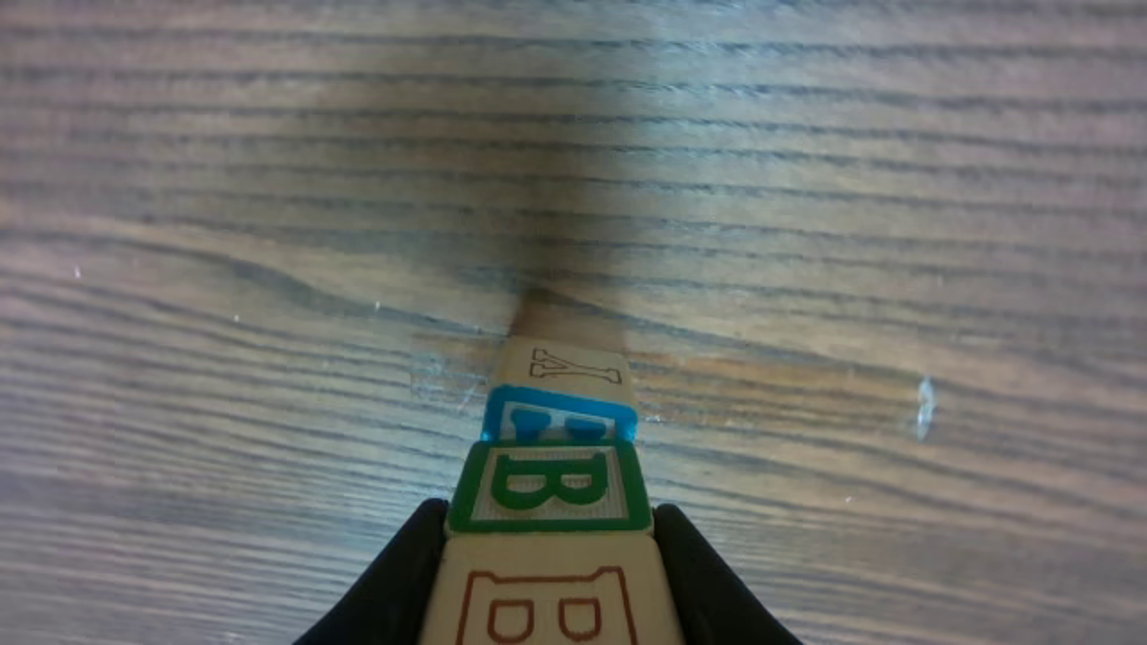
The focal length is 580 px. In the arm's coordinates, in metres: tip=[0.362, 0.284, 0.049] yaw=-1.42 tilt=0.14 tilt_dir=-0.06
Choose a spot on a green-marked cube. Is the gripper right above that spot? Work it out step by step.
Green-marked cube: pixel (534, 486)
Where the gripper would land: (562, 399)
Offset right in the image ≈ -0.005 m
Offset up in the image ≈ 0.010 m, after correcting for the viewing angle (in raw pixels, the point is below the landing spot)
Image right, in the arm's axes = (cos(yaw), sin(yaw)) = (cos(-1.42), sin(-1.42)) = (0.150, -0.989)
Image up, in the arm's axes = (-sin(yaw), cos(yaw)) = (0.989, 0.150)
Move = offset right × image right + offset up × image up = -0.005 × (0.150, -0.989) + 0.010 × (0.989, 0.150) = (0.009, 0.006) m
New position = tip + move = (0.362, 0.284) + (0.009, 0.006) = (0.371, 0.290) m
Distance to move = √(0.009² + 0.006²) = 0.011 m
Lined up (within 0.02 m)? 0.011 < 0.02, so yes
